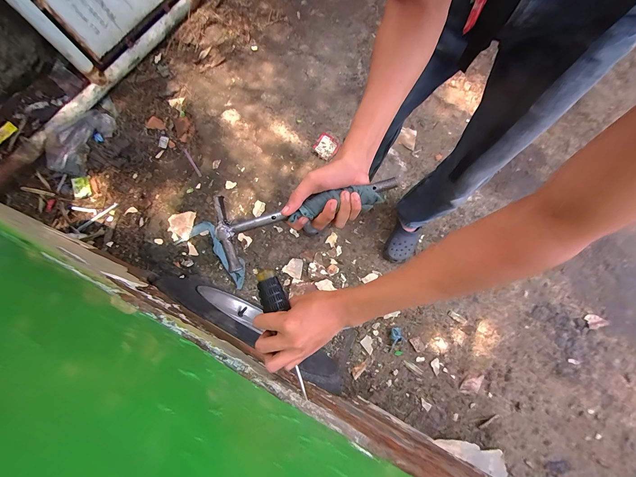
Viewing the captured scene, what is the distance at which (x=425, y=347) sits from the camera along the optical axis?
0.96 m

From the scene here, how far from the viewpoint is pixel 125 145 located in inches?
43.31

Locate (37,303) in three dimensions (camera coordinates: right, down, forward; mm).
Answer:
(-1058, 247, 1027)

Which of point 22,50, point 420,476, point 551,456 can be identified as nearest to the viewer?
point 420,476

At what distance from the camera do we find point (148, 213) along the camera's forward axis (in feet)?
3.44

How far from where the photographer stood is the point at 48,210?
1.02 metres

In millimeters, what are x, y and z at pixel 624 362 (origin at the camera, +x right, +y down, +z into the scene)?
(1039, 420, 925)

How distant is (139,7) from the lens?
1086 millimetres

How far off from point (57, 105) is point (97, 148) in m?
0.26

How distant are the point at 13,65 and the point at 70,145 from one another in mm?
364

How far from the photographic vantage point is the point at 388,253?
0.98 m

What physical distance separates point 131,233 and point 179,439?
82.7 cm

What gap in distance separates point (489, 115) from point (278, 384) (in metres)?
0.59

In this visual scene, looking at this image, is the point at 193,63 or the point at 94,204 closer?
the point at 94,204

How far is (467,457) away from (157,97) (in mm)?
1747

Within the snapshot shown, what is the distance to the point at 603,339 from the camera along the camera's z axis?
3.119 ft

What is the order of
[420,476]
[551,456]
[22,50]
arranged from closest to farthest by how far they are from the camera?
[420,476] → [551,456] → [22,50]

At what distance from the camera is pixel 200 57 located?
1.19 metres

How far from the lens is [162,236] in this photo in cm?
102.6

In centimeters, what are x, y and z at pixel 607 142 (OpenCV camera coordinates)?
(21.0, -7.0, 19.7)

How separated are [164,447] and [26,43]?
1619 millimetres

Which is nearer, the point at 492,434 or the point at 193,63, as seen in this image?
the point at 492,434

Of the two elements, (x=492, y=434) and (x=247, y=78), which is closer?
(x=492, y=434)
